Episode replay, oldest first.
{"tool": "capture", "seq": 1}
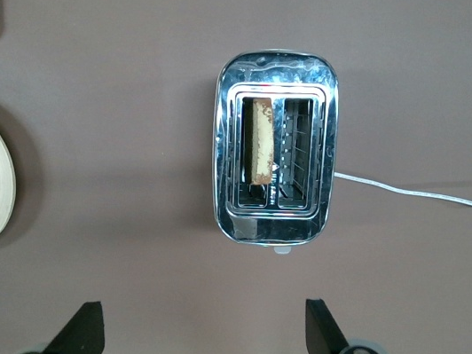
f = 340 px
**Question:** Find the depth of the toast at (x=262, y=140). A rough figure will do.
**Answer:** approximately 40 cm

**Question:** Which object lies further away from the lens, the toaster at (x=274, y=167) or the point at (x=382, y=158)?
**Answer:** the point at (x=382, y=158)

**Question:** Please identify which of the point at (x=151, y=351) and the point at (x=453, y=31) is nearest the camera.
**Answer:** the point at (x=453, y=31)

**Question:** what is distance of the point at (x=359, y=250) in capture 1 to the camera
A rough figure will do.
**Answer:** approximately 65 cm

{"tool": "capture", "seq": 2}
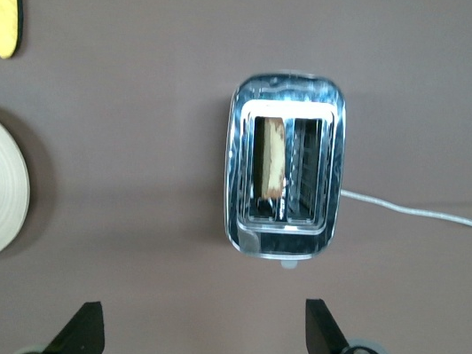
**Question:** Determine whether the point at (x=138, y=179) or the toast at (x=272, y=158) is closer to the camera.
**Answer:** the toast at (x=272, y=158)

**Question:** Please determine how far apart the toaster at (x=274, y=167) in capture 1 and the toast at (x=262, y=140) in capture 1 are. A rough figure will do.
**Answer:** approximately 5 cm

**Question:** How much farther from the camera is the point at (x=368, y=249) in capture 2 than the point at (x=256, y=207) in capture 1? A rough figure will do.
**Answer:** 20 cm

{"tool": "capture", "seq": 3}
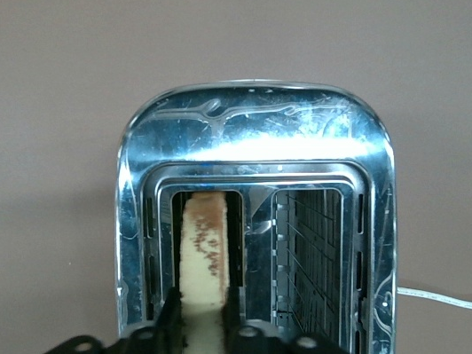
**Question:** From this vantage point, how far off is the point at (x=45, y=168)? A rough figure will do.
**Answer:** approximately 35 cm

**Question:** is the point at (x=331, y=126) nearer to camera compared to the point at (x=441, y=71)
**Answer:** yes

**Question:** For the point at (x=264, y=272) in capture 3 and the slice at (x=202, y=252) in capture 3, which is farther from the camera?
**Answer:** the point at (x=264, y=272) in capture 3

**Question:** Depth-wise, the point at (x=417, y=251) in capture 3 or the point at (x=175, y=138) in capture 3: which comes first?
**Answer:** the point at (x=175, y=138) in capture 3

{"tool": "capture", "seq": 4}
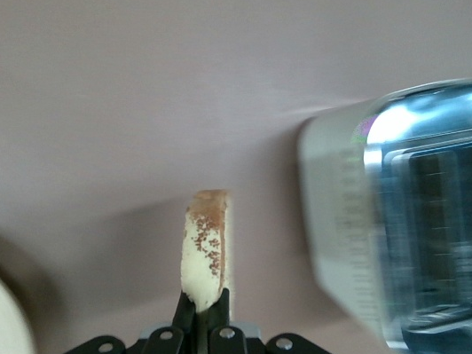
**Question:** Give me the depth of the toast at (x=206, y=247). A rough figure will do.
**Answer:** approximately 14 cm

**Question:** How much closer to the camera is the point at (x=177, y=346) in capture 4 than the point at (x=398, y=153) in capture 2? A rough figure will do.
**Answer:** 52 cm

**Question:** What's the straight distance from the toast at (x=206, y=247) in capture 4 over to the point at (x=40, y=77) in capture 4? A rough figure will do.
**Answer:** approximately 37 cm

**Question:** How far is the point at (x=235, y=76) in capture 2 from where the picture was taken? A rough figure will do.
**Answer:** approximately 62 cm

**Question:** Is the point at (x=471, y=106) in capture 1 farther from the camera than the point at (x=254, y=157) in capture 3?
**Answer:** yes

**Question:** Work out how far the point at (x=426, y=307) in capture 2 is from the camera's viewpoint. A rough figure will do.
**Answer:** approximately 67 cm

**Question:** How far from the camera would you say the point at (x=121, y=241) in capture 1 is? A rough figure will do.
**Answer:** approximately 64 cm

